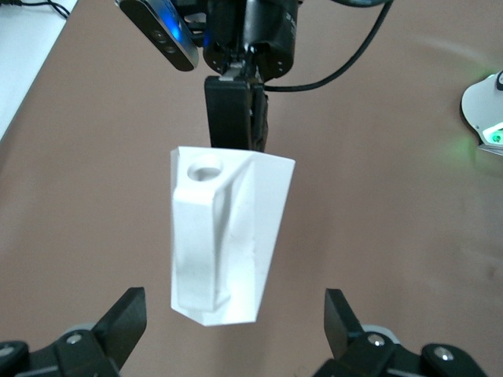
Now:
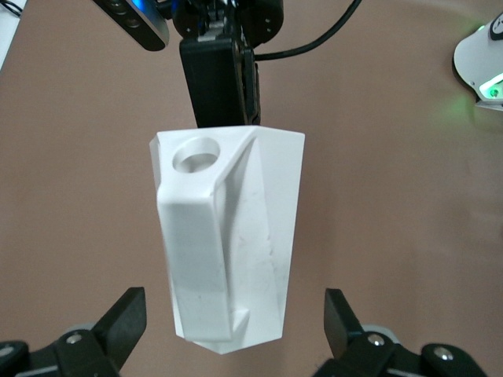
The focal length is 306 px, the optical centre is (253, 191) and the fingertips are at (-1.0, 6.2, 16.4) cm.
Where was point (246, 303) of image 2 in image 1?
[229, 287]
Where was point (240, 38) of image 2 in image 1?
[255, 75]
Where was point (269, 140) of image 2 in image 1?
[264, 163]
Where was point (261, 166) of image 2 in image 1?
[254, 182]
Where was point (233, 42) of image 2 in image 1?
[246, 84]
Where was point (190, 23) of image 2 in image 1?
[216, 57]
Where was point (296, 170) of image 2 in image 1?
[283, 189]
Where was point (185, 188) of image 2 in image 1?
[194, 191]
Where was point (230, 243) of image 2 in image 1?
[223, 237]
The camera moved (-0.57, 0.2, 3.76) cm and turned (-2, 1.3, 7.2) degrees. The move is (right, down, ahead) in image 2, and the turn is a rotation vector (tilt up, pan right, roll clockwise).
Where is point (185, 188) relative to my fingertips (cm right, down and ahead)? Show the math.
Match in image 1: (194, 191)
Lens distortion: small
With the camera's turn undone = (194, 191) rotated by (2, -1.3, -7.2) degrees = (187, 188)
Parallax in x = 187 - 185 = 2 px, too small to triangulate
Depth ≈ 15.2 cm
Right of the camera = (x - centre x) × depth / focal length = (185 - 253) × 15.2 / 306 = -3.4 cm
Down from the camera = (y - centre y) × depth / focal length = (188 - 191) × 15.2 / 306 = -0.1 cm
Offset = (right, down, depth) - fingertips = (-3.4, -0.1, 15.2) - (-1.0, 6.2, 16.4) = (-2.4, -6.3, -1.2) cm
Is that point where the fingertips would close? no
